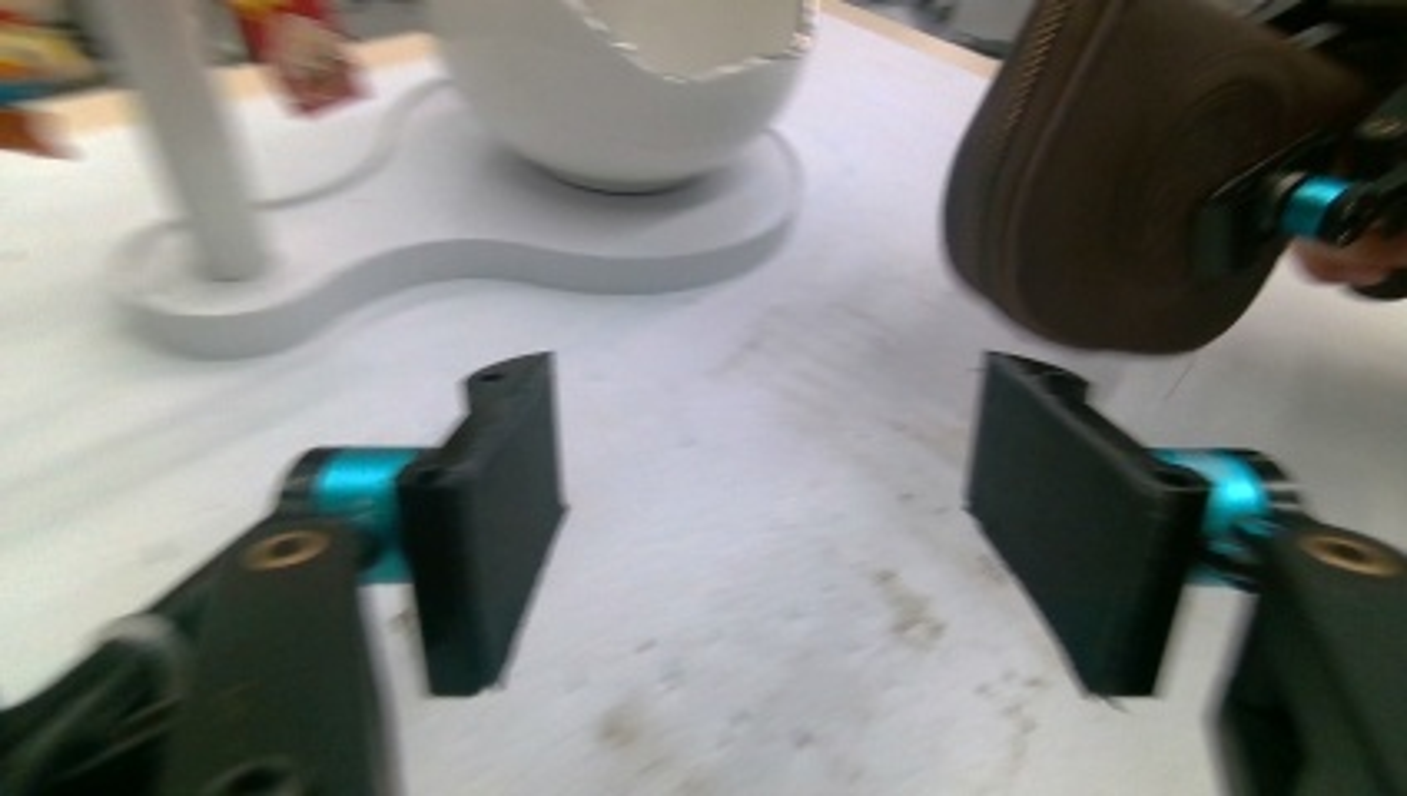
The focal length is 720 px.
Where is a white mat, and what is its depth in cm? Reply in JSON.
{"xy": [748, 661], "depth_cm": 16.3}
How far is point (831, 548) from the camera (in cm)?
19.0
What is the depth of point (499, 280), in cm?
24.6
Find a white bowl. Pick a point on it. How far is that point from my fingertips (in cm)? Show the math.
Where the fingertips would meet: at (765, 445), depth ≈ 11.4 cm
White bowl: at (622, 84), depth ≈ 21.6 cm
Ahead = object depth - fingertip depth = 21.6 - 11.4 = 10.2 cm
Right of the fingertips ≈ -3.4 cm
Down from the fingertips ≈ -10.2 cm
Straight-line distance = √(ahead² + right² + down²) = √(10.2² + (-3.4)² + (-10.2)²) = 14.8 cm
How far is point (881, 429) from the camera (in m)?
0.23
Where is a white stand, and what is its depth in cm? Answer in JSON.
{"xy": [499, 233], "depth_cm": 24.1}
